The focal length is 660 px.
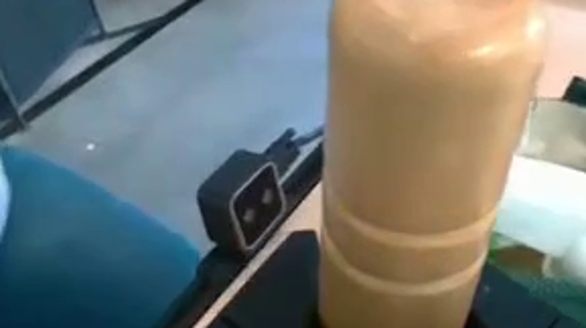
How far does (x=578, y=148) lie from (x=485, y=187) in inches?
8.21

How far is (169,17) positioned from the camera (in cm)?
241.2

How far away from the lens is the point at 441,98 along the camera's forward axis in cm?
5.5

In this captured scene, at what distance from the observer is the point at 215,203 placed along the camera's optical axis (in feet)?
1.25

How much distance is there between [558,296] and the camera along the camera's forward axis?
21.0cm

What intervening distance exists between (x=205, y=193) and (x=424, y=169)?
0.33 metres

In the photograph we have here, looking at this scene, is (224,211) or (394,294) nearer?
(394,294)

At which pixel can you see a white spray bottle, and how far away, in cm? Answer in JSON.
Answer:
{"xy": [564, 217], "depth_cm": 21.0}

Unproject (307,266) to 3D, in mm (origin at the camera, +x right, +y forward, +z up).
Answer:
(2, 91, -14)

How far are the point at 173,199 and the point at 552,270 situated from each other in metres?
1.53

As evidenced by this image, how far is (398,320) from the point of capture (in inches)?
2.85

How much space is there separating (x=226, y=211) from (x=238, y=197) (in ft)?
0.04

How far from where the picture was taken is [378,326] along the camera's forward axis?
74mm

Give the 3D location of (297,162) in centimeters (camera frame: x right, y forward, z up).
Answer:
(0.3, 44.9, 0.1)

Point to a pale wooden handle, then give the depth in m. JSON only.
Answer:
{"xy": [434, 43], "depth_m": 0.054}

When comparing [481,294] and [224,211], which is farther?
[224,211]

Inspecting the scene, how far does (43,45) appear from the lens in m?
2.14

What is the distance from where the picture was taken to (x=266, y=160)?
1.315ft
